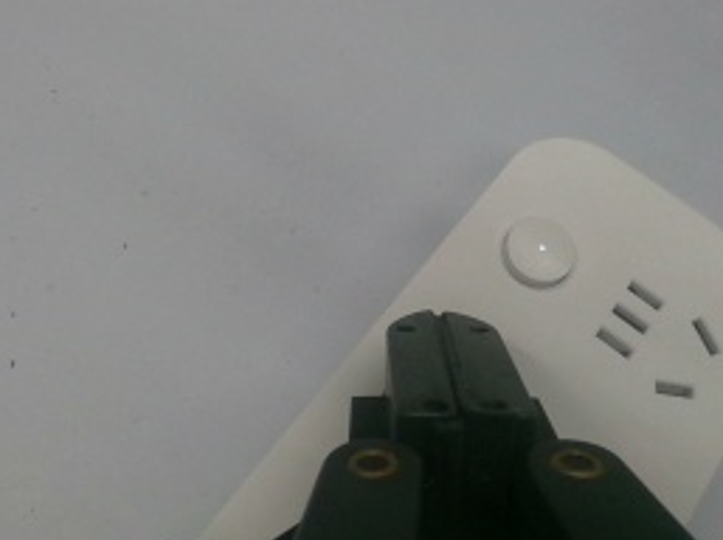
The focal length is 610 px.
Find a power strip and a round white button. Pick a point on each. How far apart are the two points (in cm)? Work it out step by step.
Power strip: pixel (631, 305), depth ≈ 12.2 cm
Round white button: pixel (535, 248), depth ≈ 12.3 cm
Gap in the image plane ≈ 2.2 cm
Depth gap = 12.3 − 12.2 = 0.1 cm
Distance = √(gap in the image plane² + depth gap²) = √(2.2² + 0.1²) = 2.2 cm
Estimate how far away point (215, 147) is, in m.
0.157
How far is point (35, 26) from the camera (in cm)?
16.3
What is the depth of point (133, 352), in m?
0.140
